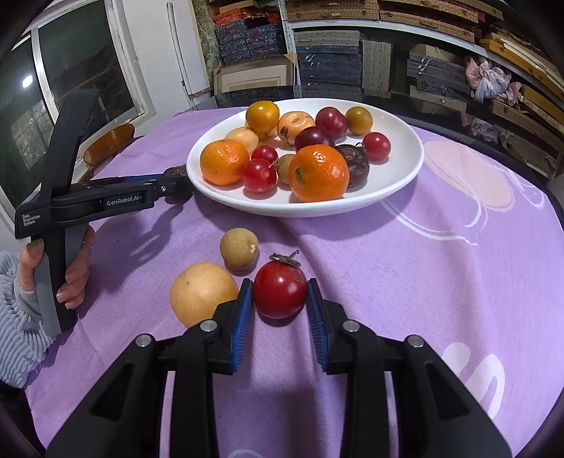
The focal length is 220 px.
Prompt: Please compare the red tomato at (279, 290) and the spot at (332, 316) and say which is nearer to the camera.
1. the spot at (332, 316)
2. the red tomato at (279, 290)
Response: 1

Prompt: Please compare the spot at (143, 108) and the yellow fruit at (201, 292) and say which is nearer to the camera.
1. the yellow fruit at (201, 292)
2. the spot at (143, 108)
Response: 1

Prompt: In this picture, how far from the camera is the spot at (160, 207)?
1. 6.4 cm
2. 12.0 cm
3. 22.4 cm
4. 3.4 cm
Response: 3

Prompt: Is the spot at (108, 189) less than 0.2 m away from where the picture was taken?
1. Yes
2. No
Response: 1

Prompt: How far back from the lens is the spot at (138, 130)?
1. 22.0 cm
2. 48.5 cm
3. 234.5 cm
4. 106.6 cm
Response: 4

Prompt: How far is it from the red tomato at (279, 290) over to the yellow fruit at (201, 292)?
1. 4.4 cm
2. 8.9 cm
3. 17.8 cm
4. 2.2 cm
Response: 1

